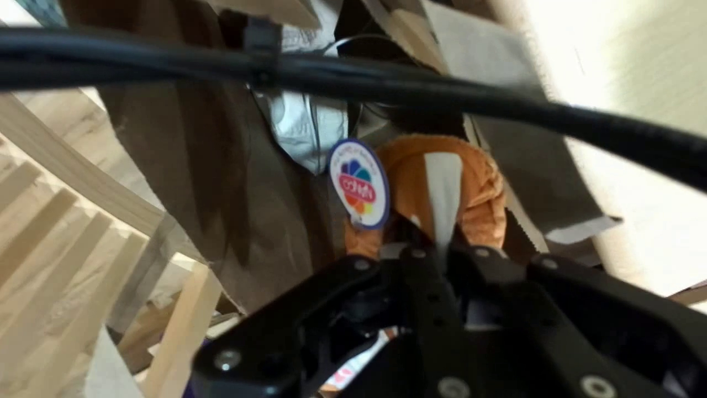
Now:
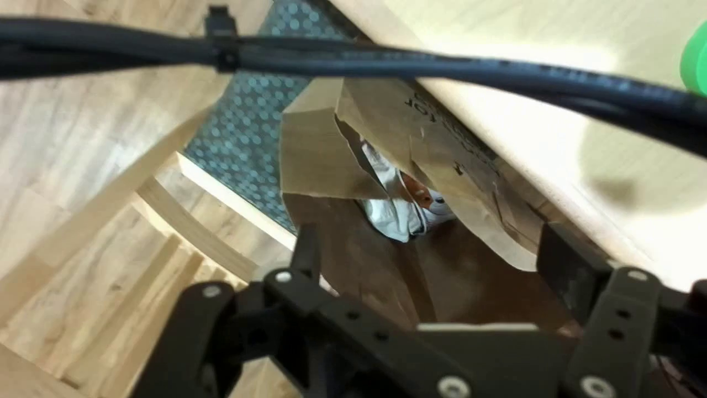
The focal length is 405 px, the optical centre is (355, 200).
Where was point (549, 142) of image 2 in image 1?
[595, 32]
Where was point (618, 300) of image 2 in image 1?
on the gripper
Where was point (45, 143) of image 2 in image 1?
out of view
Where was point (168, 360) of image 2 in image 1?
on the gripper
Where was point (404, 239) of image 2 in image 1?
[317, 167]
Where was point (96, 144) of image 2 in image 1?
out of view
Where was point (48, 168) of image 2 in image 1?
out of view
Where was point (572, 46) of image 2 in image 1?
out of view
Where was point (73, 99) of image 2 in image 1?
out of view
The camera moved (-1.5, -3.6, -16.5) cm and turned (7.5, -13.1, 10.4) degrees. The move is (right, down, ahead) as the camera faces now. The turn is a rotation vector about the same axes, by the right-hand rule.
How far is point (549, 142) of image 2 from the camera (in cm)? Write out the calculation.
In image 1: (595, 32)
Lens distortion: small
With the camera's turn undone = (595, 32) rotated by (-7.5, 13.1, -10.4) degrees = (686, 15)
Parallax in x = 686 - 549 = 137 px
Pixels from centre = 686 - 355 = 331 px
Depth = (focal length * move right - pixels from centre * move ahead) / parallax = (405 * (-1.5) - 331 * (-16.5)) / 137 = (-607.5 - (-5461.5)) / 137 = 4854 / 137 = 35.4 cm
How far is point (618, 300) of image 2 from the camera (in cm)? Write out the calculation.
In image 1: it moves with the camera, so can't triangulate
Depth ~ 9.8 cm
